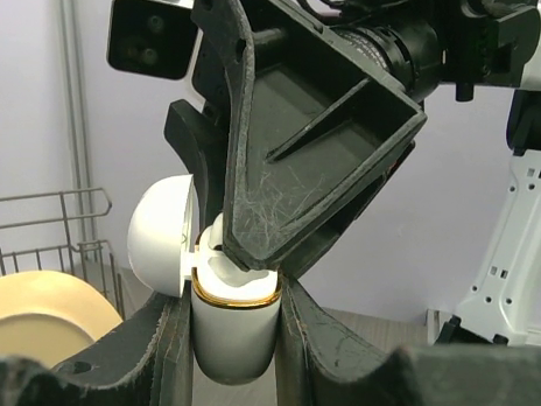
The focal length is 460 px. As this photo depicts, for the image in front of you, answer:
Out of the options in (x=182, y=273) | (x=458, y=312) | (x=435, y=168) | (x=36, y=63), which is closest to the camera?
(x=182, y=273)

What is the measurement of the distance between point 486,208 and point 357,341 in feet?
2.370

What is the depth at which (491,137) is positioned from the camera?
27.84 inches

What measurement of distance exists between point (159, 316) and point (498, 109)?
0.715 meters

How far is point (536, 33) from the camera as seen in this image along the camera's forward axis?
0.280 m

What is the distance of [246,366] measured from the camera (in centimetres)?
10.6

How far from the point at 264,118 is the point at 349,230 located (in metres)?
0.682

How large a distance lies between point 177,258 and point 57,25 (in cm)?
92.1

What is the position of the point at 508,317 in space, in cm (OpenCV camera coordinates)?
(23.2, 11.2, 45.0)

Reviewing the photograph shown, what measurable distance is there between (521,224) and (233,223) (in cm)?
42.5

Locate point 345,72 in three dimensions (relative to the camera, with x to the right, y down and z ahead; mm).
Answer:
(26, -44, 160)

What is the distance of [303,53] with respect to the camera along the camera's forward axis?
166mm

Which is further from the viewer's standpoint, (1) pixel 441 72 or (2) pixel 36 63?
(2) pixel 36 63

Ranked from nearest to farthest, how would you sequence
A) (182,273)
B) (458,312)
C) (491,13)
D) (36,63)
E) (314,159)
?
1. (182,273)
2. (314,159)
3. (491,13)
4. (458,312)
5. (36,63)

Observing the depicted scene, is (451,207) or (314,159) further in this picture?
(451,207)

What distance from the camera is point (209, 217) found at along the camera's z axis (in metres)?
0.176

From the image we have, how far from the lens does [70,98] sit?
0.903 metres

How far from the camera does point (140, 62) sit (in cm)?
23.0

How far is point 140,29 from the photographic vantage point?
0.719 ft

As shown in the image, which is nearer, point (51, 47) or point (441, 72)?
point (441, 72)

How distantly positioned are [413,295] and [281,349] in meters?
0.752

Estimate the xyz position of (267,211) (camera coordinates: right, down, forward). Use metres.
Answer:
(-0.001, 0.002, 0.124)

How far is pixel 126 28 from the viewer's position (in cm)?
21.7
